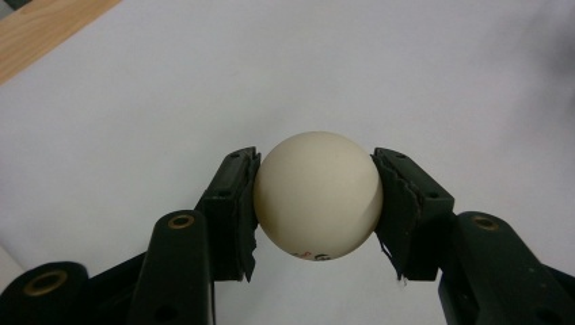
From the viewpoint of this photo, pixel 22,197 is 0.211 metres away.
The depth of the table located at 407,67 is 0.269 metres.
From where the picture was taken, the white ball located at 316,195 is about 0.072 metres away.
